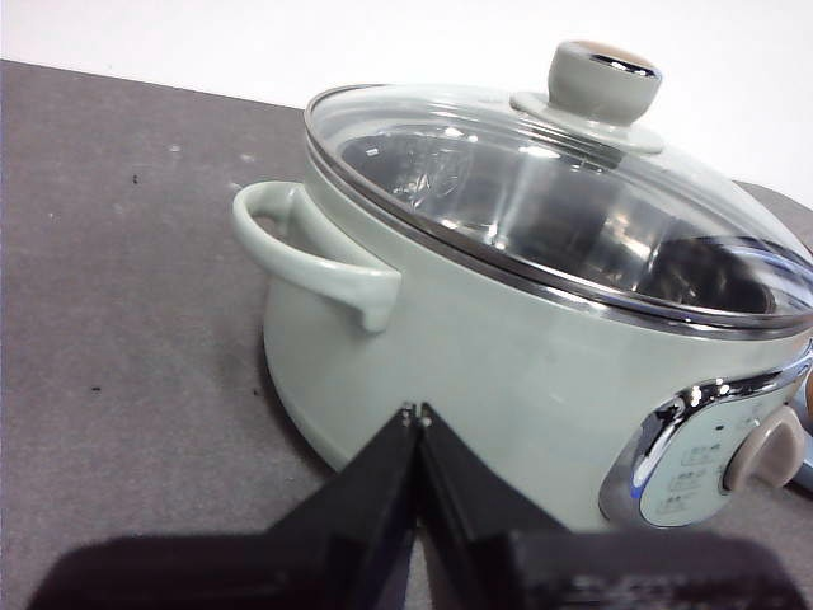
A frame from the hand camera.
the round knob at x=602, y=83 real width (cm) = 4.4
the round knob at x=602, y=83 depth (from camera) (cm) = 23.1
